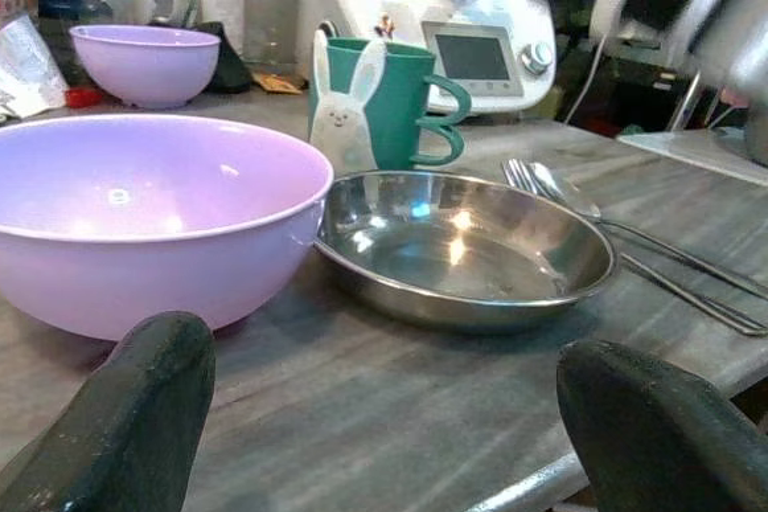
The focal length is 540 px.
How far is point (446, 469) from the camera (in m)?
0.177
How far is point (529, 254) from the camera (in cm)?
29.9
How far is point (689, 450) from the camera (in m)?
0.065
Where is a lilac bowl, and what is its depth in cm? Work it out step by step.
Position in the image: (155, 66)
Opposite edges: (81, 63), (213, 71)
Span in pixels = √((213 − 81)² + (71 − 63)²) = 132 px
Real span ≈ 11.9 cm
Depth = focal length × real span / span in pixels = 540 × 11.9 / 132 = 48.7 cm
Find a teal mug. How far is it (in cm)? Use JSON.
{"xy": [369, 86], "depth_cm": 32.0}
